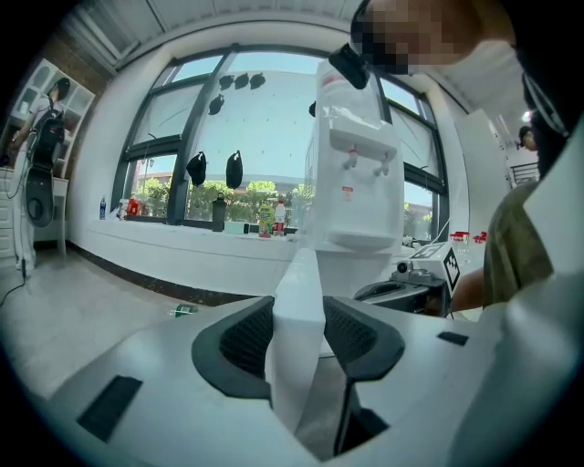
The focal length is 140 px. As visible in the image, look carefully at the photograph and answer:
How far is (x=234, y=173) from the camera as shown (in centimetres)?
88.0

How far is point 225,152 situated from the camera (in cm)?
90.3

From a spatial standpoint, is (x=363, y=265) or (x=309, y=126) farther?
(x=309, y=126)

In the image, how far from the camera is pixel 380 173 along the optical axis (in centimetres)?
38.7

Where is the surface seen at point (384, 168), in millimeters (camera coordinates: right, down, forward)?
(260, -186, 341)

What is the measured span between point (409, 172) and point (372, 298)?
1.439m

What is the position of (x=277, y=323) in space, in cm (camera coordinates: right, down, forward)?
(-1.3, 6.5, 8.6)

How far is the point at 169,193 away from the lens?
77.7 cm

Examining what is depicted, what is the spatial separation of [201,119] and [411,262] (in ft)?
5.073

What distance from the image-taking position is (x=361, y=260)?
1.228 ft

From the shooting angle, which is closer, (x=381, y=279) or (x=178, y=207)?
(x=381, y=279)

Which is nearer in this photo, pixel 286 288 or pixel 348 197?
pixel 286 288

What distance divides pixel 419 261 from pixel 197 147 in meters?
1.417

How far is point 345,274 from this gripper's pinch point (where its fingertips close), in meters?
0.292

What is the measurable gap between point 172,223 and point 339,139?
44.16 inches

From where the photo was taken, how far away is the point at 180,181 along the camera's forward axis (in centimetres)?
80.8

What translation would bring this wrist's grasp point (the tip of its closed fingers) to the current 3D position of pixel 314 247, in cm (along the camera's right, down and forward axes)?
(3.9, -1.3, 23.6)

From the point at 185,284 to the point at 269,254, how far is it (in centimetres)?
49.3

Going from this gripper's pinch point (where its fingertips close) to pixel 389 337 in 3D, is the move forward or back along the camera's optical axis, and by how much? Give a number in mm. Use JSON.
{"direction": "back", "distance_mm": 67}

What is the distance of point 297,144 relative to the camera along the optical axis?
0.957 metres

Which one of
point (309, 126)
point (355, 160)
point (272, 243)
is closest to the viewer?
point (355, 160)

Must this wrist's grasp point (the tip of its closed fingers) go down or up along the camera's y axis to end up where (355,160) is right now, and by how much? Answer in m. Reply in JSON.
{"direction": "up", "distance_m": 0.244}

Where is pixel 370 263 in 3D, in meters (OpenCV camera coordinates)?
(0.231, 0.097, 0.388)

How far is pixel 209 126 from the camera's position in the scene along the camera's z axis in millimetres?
867

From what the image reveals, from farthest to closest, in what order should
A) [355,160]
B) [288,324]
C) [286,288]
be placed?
[355,160], [286,288], [288,324]

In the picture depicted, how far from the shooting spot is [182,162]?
2.594ft

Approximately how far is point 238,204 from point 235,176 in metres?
0.203
